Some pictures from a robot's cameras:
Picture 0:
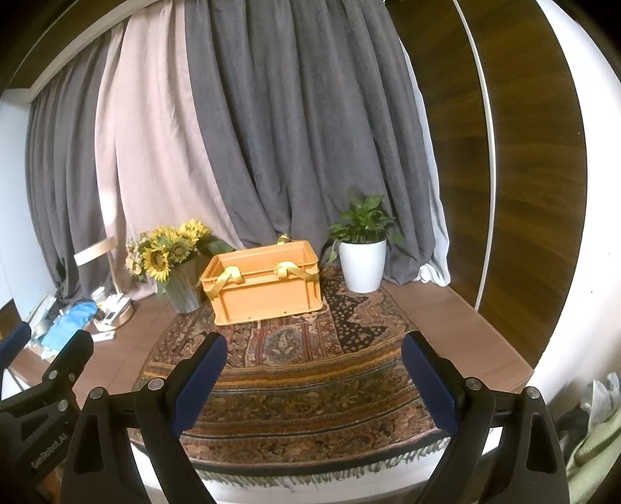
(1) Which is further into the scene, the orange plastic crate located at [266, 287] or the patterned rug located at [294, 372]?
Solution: I'd go with the orange plastic crate.
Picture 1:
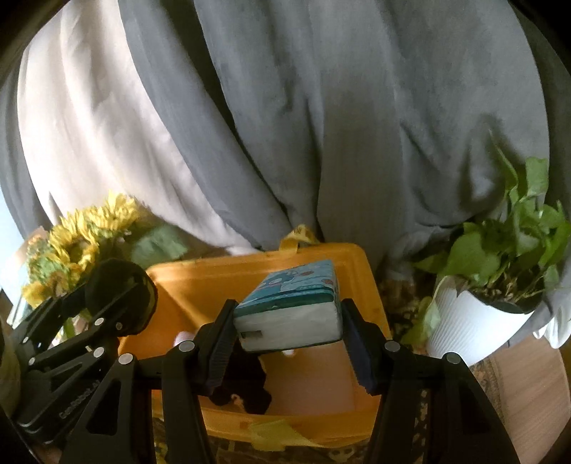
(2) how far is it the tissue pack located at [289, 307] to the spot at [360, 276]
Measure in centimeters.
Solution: roughly 13.0 centimetres
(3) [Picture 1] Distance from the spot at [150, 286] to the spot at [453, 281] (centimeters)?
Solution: I'd say 25.6 centimetres.
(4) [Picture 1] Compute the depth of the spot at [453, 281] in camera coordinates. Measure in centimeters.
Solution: It's about 15.7 centimetres away.
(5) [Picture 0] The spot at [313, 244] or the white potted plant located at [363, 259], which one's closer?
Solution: That would be the white potted plant located at [363, 259].
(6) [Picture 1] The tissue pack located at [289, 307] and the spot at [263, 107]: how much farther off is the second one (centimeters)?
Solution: Depth difference is 11.1 centimetres.
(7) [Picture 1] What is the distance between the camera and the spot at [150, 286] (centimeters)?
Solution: I'd say 14.3 centimetres.
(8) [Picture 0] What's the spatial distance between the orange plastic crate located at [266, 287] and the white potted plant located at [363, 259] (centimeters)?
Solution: 26.5 centimetres
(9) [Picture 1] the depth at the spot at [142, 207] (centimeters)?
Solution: About 29.5 centimetres from the camera.
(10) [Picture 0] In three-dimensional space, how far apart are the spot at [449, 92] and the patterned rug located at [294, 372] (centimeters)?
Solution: My estimate is 77.4 centimetres.
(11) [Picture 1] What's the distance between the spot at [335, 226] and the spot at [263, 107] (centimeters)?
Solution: roughly 16.9 centimetres
